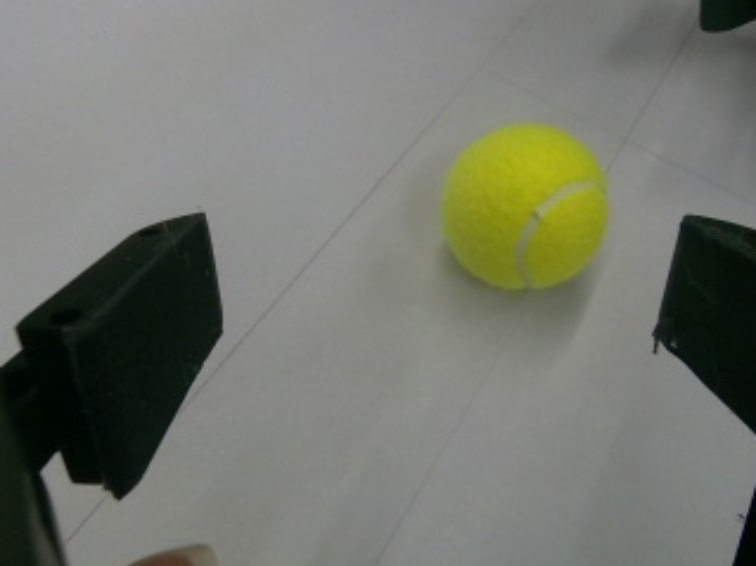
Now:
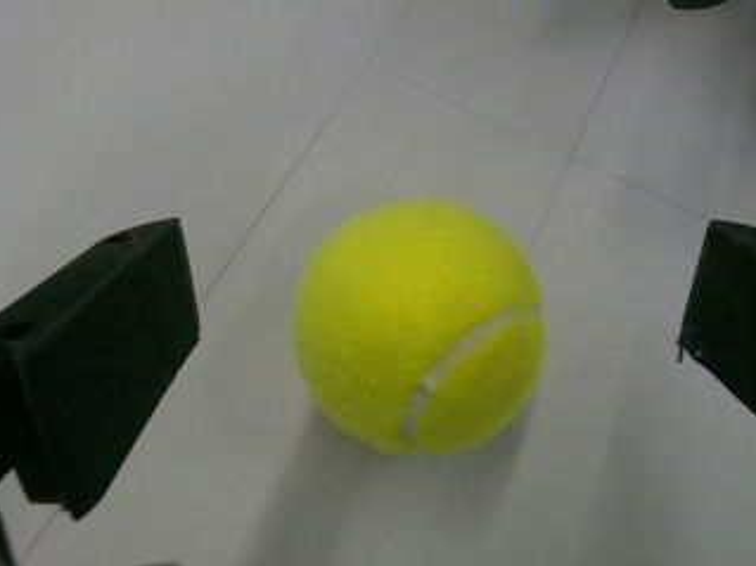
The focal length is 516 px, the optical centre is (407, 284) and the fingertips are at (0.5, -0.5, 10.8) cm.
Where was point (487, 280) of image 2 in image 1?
[576, 160]
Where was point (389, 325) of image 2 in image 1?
[518, 173]
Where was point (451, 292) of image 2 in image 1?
[555, 160]
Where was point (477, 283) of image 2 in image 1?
[571, 159]
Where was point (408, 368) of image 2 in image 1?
[528, 201]
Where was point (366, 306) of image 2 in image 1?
[504, 165]
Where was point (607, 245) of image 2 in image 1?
[650, 200]
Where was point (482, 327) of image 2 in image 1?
[574, 184]
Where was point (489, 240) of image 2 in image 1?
[577, 142]
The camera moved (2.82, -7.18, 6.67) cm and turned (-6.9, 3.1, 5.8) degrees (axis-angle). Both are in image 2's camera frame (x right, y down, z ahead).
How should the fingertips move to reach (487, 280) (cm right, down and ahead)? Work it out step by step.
Match in image 1: (576, 160)
Lens distortion: small
Without the rotation = (576, 160) rotated by (6.9, -3.1, -5.8) degrees = (535, 79)
Parallax in y = 79 - 280 = -201 px
Pixels from centre = 79 - 284 = -205 px
Depth = (focal length · move down - pixels from centre · move ahead) / parallax = (516 · (-7.18) - (-205) · 6.67) / (-201) = (-3704.88 - (-1367.35)) / (-201) = -2337.53 / (-201) = 11.6 cm
Right of the camera = (x - centre x) · depth / focal length = (487 - 407) · 11.6 / 516 = 1.8 cm
Down from the camera = (y - centre y) · depth / focal length = (280 - 284) · 11.6 / 516 = -0.1 cm
Offset = (right, down, depth) - fingertips = (1.8, -0.1, 11.6) - (0.5, -0.5, 10.8) = (1.3, 0.4, 0.8) cm
Between the fingers? maybe
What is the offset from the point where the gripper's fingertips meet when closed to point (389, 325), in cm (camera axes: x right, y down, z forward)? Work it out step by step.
Match in image 1: (518, 173)
Lens distortion: small
Without the rotation = (518, 173) rotated by (6.9, -3.1, -5.8) degrees = (477, 98)
Parallax in y = 98 - 325 = -227 px
Pixels from centre = 98 - 284 = -186 px
Depth = (focal length · move down - pixels from centre · move ahead) / parallax = (516 · (-7.18) - (-186) · 6.67) / (-227) = (-3704.88 - (-1240.62)) / (-227) = -2464.26 / (-227) = 10.9 cm
Right of the camera = (x - centre x) · depth / focal length = (389 - 407) · 10.9 / 516 = -0.4 cm
Down from the camera = (y - centre y) · depth / focal length = (325 - 284) · 10.9 / 516 = 0.9 cm
Offset = (right, down, depth) - fingertips = (-0.4, 0.9, 10.9) - (0.5, -0.5, 10.8) = (-0.9, 1.4, 0.1) cm
Between the fingers? maybe
